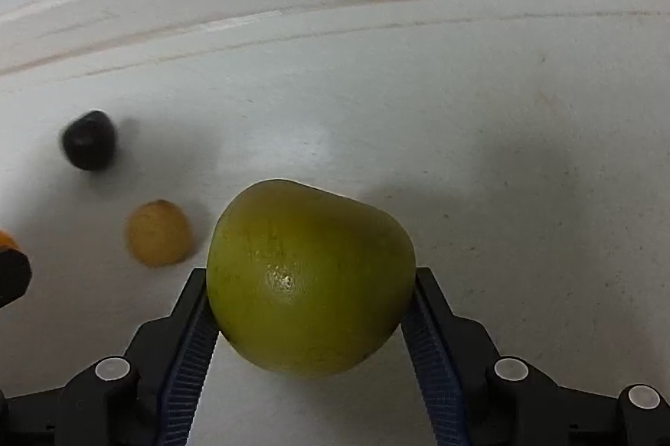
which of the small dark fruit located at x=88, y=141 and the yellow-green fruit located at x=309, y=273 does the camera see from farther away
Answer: small dark fruit
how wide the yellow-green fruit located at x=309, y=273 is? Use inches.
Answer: 1.7
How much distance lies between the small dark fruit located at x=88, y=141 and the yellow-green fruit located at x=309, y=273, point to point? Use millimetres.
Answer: 164
